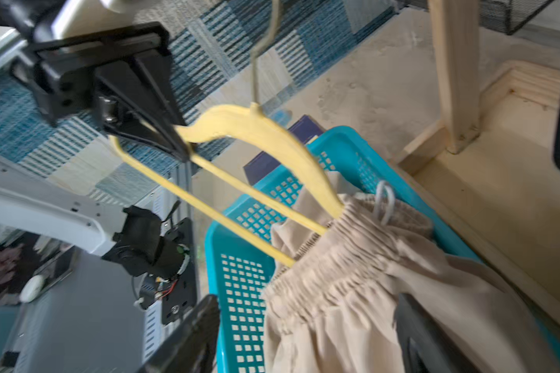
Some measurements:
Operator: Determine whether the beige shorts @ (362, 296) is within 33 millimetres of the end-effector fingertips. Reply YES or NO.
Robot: NO
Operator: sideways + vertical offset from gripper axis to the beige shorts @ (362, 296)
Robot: right: 32 millimetres and down: 50 millimetres
